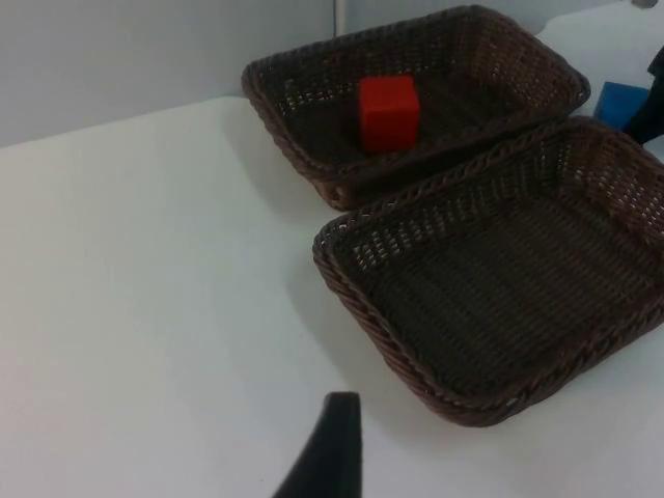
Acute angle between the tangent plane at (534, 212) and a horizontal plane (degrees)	1 deg
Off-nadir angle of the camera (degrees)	42 deg
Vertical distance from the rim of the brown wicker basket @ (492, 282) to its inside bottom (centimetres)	5.1 centimetres
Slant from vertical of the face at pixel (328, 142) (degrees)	89 deg
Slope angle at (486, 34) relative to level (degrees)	58 deg
